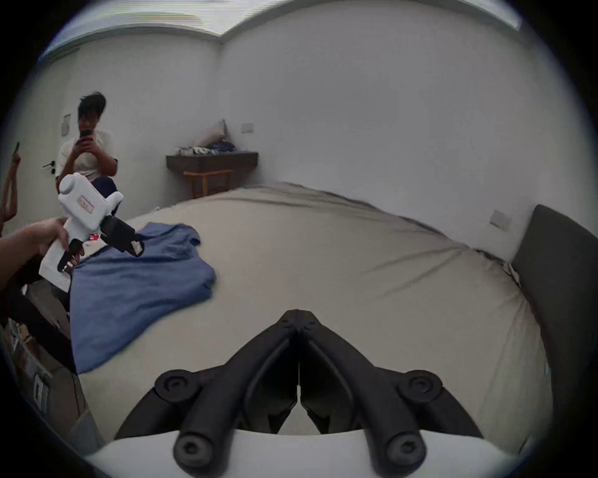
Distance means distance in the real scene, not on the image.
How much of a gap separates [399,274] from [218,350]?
53.1 cm

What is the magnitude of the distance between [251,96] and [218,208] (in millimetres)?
1331

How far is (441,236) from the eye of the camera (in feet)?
2.818

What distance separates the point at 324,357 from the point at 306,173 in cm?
137.6

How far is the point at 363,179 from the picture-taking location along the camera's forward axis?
3.599ft

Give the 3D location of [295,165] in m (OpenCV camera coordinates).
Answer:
(-0.025, -0.595, 1.352)

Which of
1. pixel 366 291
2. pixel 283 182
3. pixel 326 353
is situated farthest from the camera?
pixel 283 182

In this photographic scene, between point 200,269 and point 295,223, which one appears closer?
point 200,269

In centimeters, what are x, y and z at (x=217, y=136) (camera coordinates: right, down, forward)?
(-82.2, -104.2, 147.1)

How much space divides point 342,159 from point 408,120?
0.531m

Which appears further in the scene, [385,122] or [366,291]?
[385,122]

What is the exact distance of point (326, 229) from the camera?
0.726 m

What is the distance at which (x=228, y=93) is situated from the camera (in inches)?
56.73

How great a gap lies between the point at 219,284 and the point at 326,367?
1.284 ft

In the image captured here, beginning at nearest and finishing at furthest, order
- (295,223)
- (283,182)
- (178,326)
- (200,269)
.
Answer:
(178,326), (200,269), (295,223), (283,182)

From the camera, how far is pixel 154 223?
1.961 ft

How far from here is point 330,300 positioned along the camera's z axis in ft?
1.294

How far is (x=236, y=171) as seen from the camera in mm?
1559

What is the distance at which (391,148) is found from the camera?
91.6 cm

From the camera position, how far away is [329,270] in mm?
492

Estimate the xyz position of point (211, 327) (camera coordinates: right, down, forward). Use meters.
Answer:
(-0.169, 0.170, 0.289)

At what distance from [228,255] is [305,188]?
967 millimetres

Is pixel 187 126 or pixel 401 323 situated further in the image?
pixel 187 126
